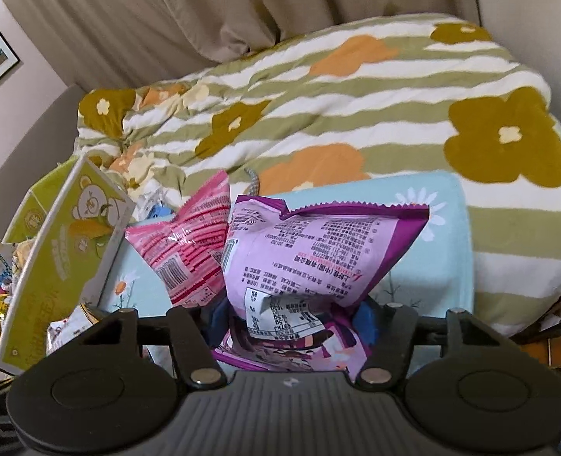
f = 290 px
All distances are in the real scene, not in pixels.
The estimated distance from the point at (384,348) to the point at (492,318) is 44.9 cm.
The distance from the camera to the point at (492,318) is 36.1 cm.
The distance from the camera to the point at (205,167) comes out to 67.8 cm.
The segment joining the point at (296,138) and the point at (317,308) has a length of 55.8 cm.
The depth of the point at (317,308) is 10.1 cm.
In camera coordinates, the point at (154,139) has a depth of 95.1 cm.
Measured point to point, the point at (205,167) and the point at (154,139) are 42.9 cm apart.
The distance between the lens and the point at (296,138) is 61.1 cm.
